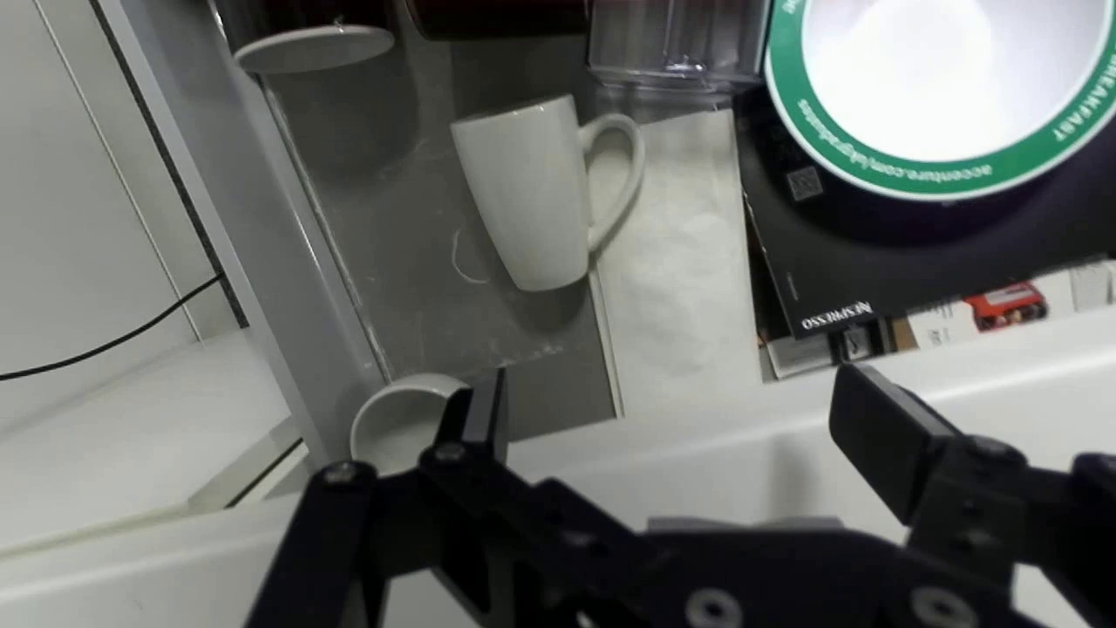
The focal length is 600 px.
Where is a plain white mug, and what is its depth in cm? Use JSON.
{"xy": [525, 145], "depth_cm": 31.3}
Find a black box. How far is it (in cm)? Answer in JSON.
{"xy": [874, 254], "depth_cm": 33.8}
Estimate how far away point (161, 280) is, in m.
1.065
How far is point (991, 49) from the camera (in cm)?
29.2
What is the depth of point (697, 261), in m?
0.366
